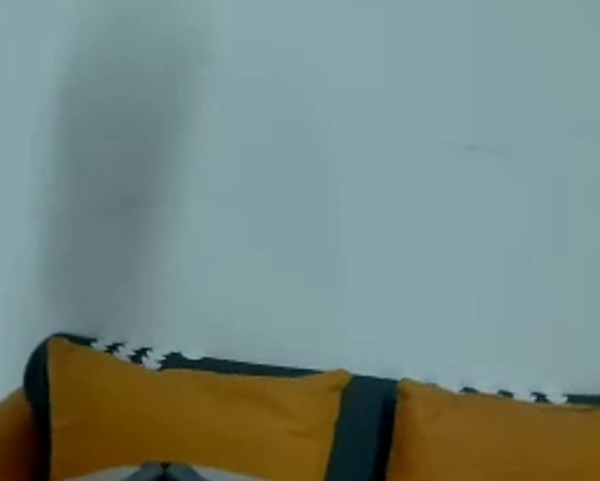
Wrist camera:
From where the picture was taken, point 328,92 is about 0.51 metres away.
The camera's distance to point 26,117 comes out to 0.53 metres.
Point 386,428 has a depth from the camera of 0.55 metres.
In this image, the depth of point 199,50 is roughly 0.50 metres.
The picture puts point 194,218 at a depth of 0.56 metres.
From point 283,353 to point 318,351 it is 0.06 metres.
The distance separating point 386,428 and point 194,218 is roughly 0.47 metres.
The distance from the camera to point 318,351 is 0.60 metres.
